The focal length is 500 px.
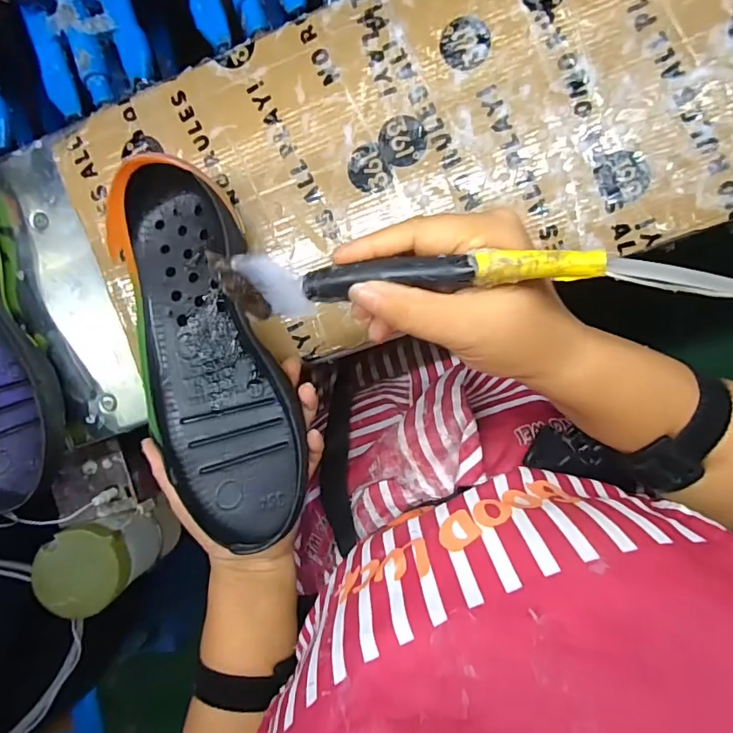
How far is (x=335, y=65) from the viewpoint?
353 mm

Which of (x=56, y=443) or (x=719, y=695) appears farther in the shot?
(x=56, y=443)

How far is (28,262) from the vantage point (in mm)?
412

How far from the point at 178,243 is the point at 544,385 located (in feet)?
0.88

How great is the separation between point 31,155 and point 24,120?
10.2 cm

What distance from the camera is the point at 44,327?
410mm

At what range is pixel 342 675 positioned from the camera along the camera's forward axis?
0.688 feet

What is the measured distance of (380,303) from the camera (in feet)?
0.72

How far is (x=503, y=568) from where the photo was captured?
210mm

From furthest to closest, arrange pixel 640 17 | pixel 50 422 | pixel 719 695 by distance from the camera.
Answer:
1. pixel 50 422
2. pixel 640 17
3. pixel 719 695

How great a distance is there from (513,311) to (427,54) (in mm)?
233

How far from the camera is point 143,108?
14.69 inches

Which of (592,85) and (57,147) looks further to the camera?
(57,147)

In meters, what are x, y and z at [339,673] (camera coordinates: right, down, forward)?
(-0.012, 0.130, 0.211)

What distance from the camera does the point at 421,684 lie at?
19.2cm

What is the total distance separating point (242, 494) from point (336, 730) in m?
0.16

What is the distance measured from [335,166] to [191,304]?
14.3 centimetres

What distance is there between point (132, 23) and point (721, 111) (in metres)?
0.45

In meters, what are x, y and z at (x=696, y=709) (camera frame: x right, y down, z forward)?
(0.102, 0.107, 0.155)

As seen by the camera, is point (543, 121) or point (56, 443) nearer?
point (543, 121)

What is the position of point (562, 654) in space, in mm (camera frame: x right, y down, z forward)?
(70, 102, 177)

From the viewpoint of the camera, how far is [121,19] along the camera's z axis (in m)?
0.42

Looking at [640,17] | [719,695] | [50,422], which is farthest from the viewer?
[50,422]
